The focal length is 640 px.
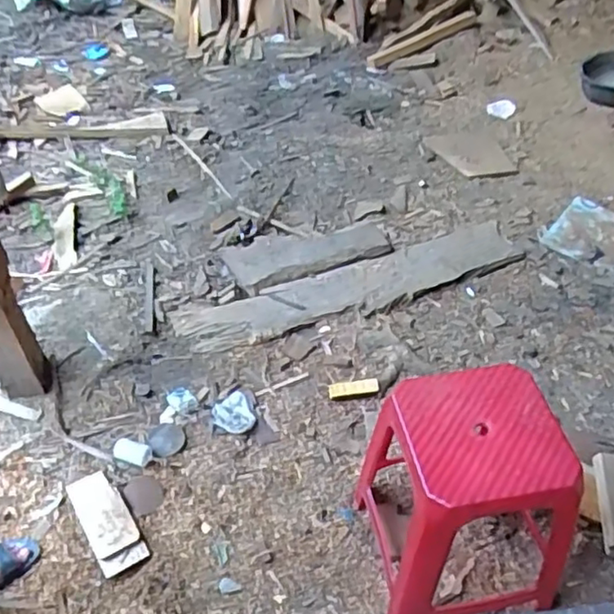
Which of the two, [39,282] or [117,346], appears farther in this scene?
[39,282]

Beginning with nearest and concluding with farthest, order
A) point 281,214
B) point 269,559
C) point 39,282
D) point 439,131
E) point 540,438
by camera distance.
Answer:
1. point 540,438
2. point 269,559
3. point 39,282
4. point 281,214
5. point 439,131

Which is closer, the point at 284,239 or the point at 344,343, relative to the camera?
the point at 344,343

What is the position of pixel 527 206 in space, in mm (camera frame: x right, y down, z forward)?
(785, -359, 2302)

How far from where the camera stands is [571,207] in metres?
2.283

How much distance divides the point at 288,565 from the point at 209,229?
1.271 meters

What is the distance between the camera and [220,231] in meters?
2.268

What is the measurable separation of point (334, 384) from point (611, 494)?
0.693 metres

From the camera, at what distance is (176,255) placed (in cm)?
219.0

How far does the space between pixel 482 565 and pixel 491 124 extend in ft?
6.439

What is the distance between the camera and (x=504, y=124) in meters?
2.739

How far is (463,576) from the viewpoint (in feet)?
4.385

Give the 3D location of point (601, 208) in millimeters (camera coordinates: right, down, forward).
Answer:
(1057, -352, 2315)

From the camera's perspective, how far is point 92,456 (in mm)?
1569

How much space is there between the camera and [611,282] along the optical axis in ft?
6.666

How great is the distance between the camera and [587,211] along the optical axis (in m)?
2.286

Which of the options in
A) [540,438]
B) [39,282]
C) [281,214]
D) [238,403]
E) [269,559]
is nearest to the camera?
[540,438]

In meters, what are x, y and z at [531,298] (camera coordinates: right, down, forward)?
(0.685, -0.025, 1.951)

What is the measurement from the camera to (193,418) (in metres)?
1.647

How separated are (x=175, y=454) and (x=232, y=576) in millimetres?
343

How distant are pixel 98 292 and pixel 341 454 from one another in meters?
0.950

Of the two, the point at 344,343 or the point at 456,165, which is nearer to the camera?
the point at 344,343

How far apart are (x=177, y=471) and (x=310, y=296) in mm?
683
